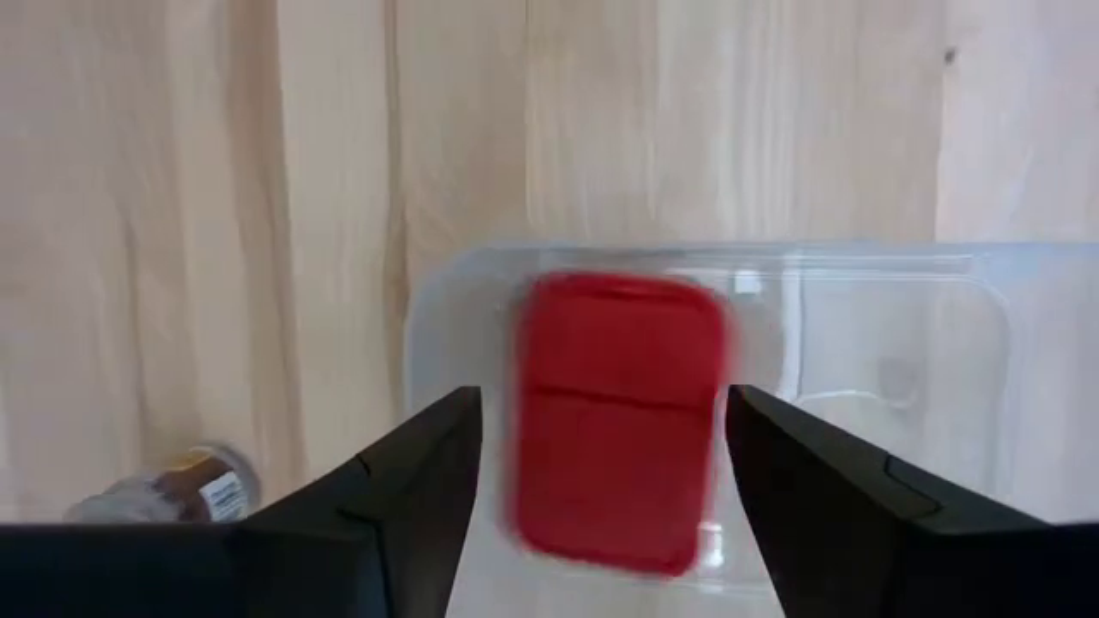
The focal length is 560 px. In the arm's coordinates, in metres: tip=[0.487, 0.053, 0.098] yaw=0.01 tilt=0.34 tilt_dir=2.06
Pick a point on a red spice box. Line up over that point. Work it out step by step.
Red spice box: at (620, 421)
Going straight down, the gripper lands at: (607, 392)
Offset right in the picture ≈ 0.003 m
Offset up in the picture ≈ -0.006 m
Picture right, in the arm's axes = (cos(yaw), sin(yaw)) = (cos(0.01), sin(0.01)) = (1.000, 0.010)
Picture up, in the arm's axes = (-sin(yaw), cos(yaw)) = (-0.010, 1.000)
Move = offset right × picture right + offset up × picture up = 0.003 × (1.000, 0.010) + (-0.006) × (-0.010, 1.000) = (0.003, -0.006) m
New position = tip + move = (0.487, 0.053) + (0.003, -0.006) = (0.490, 0.047) m
Distance to move = √(0.003² + (-0.006)²) = 0.007 m
Lined up before the move (within 0.02 m)? 0.007 < 0.02, so yes
